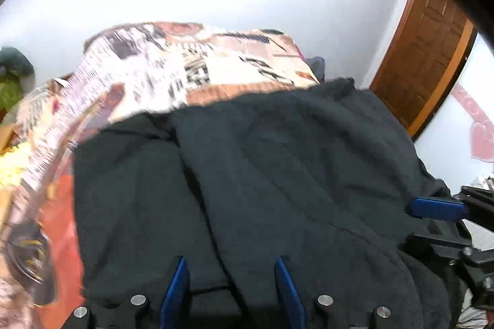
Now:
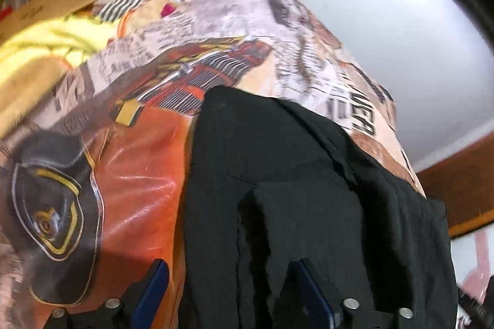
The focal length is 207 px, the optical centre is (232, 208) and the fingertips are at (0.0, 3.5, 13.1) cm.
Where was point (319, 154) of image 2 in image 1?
[130, 140]
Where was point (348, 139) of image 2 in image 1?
[148, 114]
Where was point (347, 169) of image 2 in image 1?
[160, 131]
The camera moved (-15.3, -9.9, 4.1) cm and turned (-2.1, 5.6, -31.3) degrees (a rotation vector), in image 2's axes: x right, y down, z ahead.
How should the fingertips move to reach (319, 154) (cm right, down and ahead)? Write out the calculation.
Match in image 1: (130, 140)
Lens distortion: too large to triangulate
Depth ≈ 16.1 cm
Right of the camera ≈ 7.5 cm
Down from the camera ≈ -4.7 cm
From the fingertips = (right, down, depth) − fingertips = (7.5, -4.7, 16.1) − (0.0, 3.5, 13.1) = (7.5, -8.2, 3.0) cm
Is that point where the fingertips would close? no
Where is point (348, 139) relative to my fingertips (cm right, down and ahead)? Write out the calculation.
Match in image 1: (148, 114)
Lens distortion: too large to triangulate
Depth ≈ 16.5 cm
Right of the camera ≈ 11.0 cm
Down from the camera ≈ -6.6 cm
From the fingertips = (right, down, depth) − fingertips = (11.0, -6.6, 16.5) − (0.0, 3.5, 13.1) = (11.0, -10.1, 3.4) cm
Is that point where the fingertips would close? no
